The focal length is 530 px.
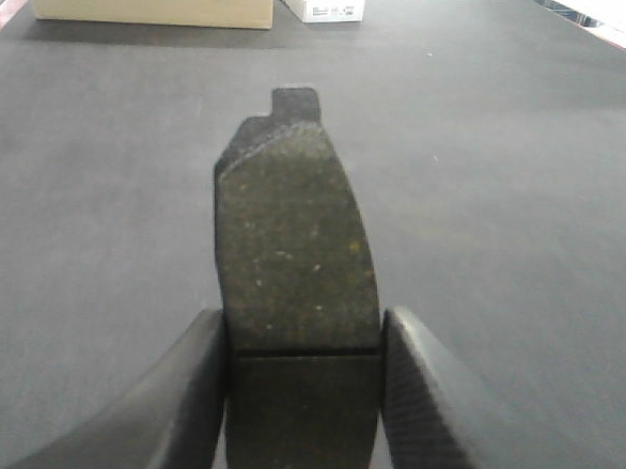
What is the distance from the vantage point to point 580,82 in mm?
931

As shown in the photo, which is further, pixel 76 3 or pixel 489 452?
pixel 76 3

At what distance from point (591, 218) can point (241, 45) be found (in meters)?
0.66

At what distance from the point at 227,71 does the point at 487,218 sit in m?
0.50

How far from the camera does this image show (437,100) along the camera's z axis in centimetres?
82.1

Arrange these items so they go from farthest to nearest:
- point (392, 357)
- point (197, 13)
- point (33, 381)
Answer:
point (197, 13), point (33, 381), point (392, 357)

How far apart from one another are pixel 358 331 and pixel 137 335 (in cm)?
33.3

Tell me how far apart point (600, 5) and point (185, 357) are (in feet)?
4.70

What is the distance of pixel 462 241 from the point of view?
0.54 meters

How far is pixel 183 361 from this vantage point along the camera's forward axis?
0.09 metres

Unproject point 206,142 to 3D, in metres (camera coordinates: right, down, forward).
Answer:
(-0.134, -0.115, 0.655)

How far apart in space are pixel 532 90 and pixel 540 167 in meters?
0.28

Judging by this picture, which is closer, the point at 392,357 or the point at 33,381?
the point at 392,357

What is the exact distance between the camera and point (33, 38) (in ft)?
2.93

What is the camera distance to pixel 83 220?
1.689 feet

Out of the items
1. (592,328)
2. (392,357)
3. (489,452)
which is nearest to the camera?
(489,452)

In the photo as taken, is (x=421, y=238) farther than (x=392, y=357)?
Yes

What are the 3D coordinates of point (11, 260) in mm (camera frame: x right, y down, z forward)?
(-265, 22, 465)

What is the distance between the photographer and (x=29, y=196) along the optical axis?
540 mm

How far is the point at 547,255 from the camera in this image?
531mm

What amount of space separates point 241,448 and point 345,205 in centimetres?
6.1

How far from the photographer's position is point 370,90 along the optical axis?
0.83 metres

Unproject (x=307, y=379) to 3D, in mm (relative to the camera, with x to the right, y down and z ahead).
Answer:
(-1, 32, 118)
